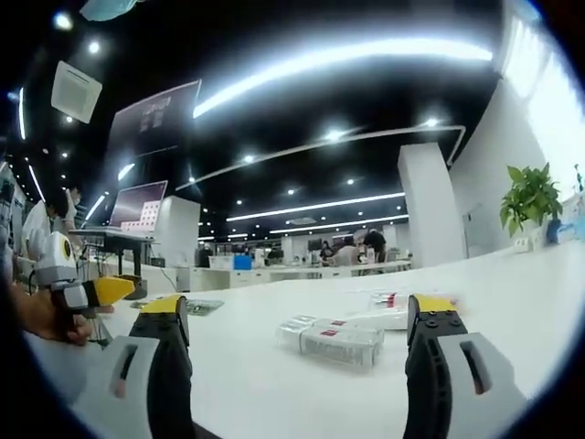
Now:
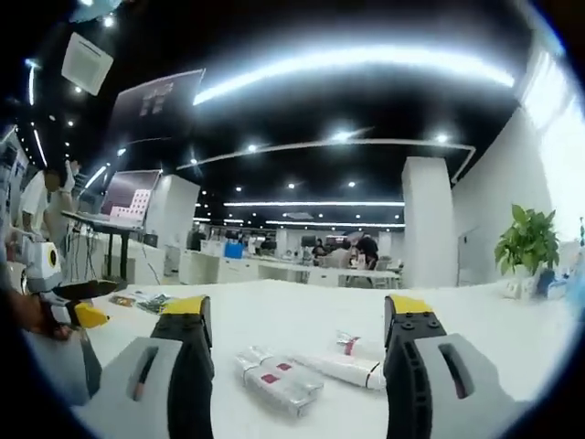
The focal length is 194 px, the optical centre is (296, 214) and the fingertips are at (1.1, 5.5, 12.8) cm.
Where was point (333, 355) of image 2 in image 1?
[376, 311]
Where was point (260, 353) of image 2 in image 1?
[306, 320]
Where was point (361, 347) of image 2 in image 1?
[402, 298]
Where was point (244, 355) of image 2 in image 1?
[289, 324]
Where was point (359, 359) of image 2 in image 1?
[405, 307]
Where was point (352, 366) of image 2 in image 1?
[403, 312]
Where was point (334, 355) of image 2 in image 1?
[377, 311]
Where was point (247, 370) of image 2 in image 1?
[302, 333]
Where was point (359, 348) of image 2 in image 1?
[400, 299]
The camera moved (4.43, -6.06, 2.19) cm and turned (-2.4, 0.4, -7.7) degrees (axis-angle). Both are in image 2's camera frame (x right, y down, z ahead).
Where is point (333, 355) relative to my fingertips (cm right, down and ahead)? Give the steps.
In image 1: (376, 311)
Lens distortion: too large to triangulate
Depth by eye ≈ 23.0 cm
Right of the camera ≈ 5.5 cm
Down from the camera ≈ 21.1 cm
Offset = (right, down, depth) - fingertips = (5.5, 21.1, 23.0) - (1.1, 5.5, 12.8) = (4.4, 15.6, 10.2) cm
Between the fingers? no
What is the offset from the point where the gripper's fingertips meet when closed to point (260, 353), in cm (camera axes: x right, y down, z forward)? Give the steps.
In image 1: (306, 320)
Lens distortion: too large to triangulate
Depth by eye ≈ 21.3 cm
Right of the camera ≈ -5.0 cm
Down from the camera ≈ 19.1 cm
Offset = (right, down, depth) - fingertips = (-5.0, 19.1, 21.3) - (1.1, 5.5, 12.8) = (-6.1, 13.6, 8.5) cm
Between the fingers? no
